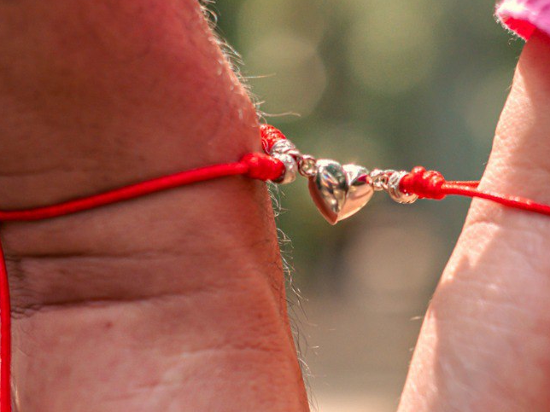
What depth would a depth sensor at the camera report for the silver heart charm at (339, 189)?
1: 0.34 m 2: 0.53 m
1
